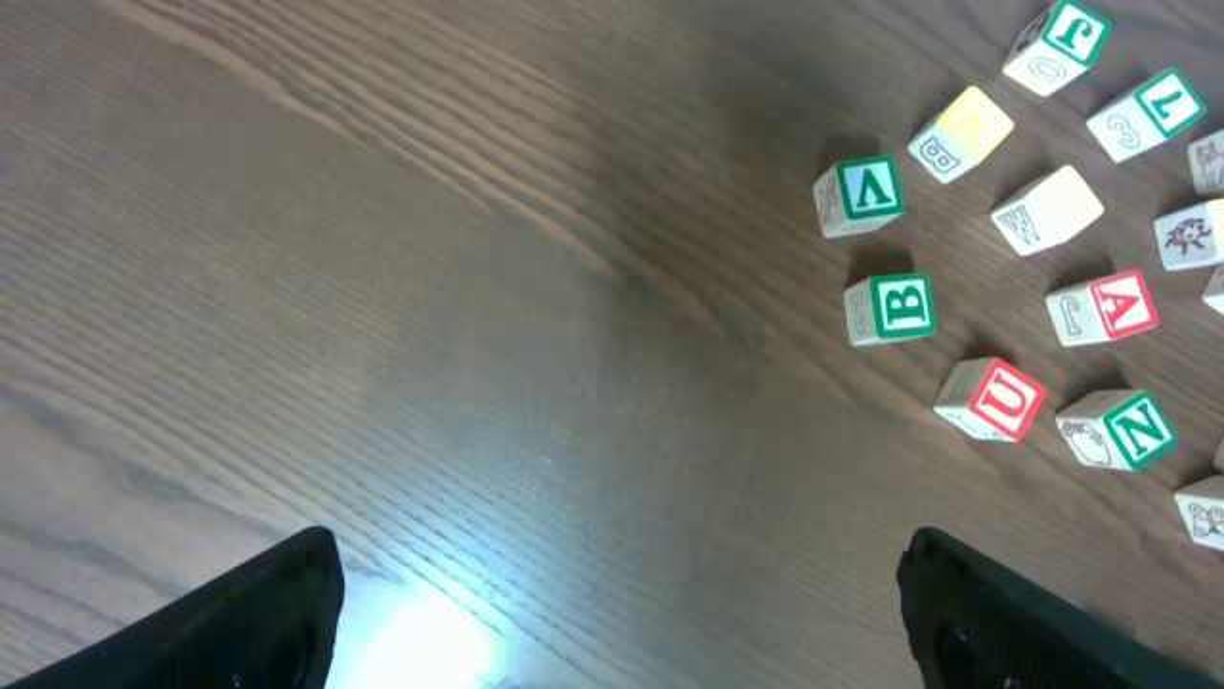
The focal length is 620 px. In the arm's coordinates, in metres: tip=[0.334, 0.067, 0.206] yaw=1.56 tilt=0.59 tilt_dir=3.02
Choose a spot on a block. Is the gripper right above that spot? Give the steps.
Block: pixel (970, 127)
Going straight down, the gripper lands at: (579, 470)
Error right in the picture ≈ 0.190 m
Error up in the picture ≈ 0.171 m
Picture right, in the arm's axes = (cos(yaw), sin(yaw)) = (cos(1.56), sin(1.56)) = (0.011, 1.000)
Picture up, in the arm's axes = (-sin(yaw), cos(yaw)) = (-1.000, 0.011)
Move = error right × picture right + error up × picture up = 0.190 × (0.011, 1.000) + 0.171 × (-1.000, 0.011) = (-0.169, 0.192) m
Target = tip + move = (0.334, 0.067) + (-0.169, 0.192) = (0.165, 0.259) m
Distance to move = √((-0.169)² + 0.192²) = 0.256 m
Lined up (within 0.02 m)? 0.256 ≥ 0.02, so no
